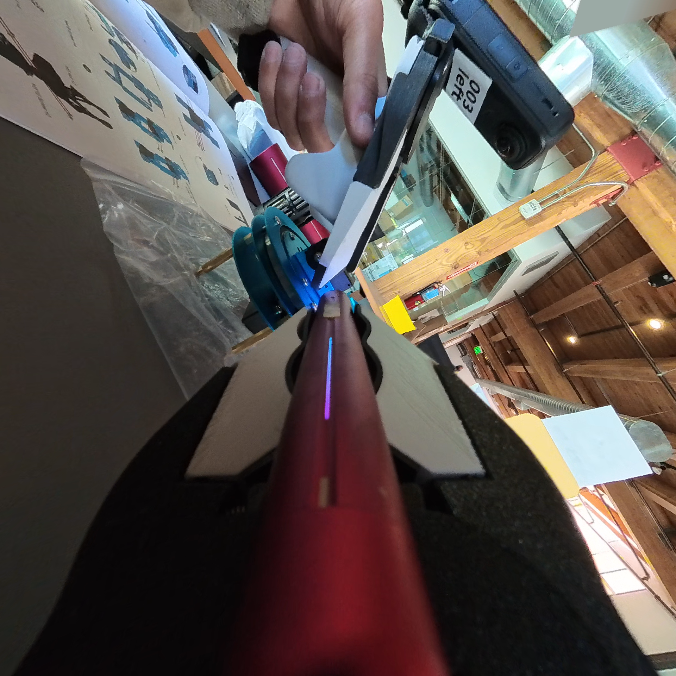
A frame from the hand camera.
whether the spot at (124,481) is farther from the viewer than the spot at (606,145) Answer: no
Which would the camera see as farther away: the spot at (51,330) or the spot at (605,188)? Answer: the spot at (605,188)
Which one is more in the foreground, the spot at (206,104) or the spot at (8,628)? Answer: the spot at (8,628)
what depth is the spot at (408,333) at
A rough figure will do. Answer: 479cm
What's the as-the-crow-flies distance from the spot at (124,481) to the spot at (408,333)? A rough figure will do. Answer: 489cm
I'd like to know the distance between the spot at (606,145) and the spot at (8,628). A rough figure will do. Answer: 346cm
